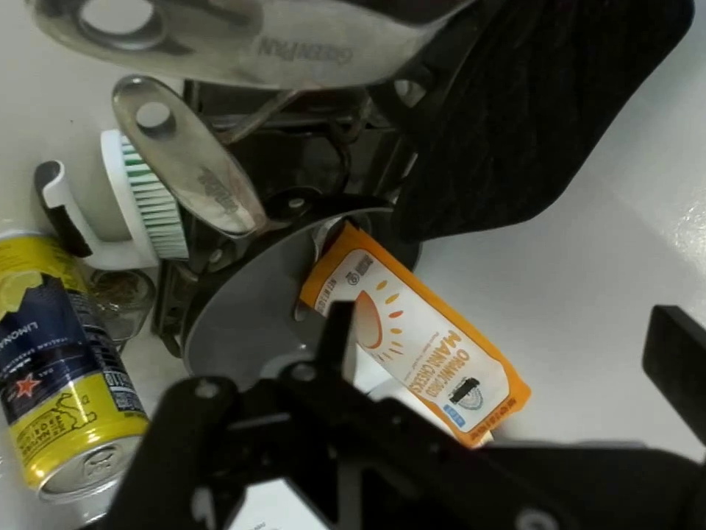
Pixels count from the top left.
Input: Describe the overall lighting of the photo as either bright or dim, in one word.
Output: Bright
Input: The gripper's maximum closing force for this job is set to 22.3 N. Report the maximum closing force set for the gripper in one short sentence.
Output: The maximum closing force is set to 22.3 N.
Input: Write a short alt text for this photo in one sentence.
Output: A gripper's view of pans, a brush, a drink can and a snack packet on a pale surface.
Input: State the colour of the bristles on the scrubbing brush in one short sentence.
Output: The brush has green and white bristles.
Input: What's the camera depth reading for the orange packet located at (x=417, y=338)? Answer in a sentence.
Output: The orange packet located at (x=417, y=338) sits about 39.3 cm away.
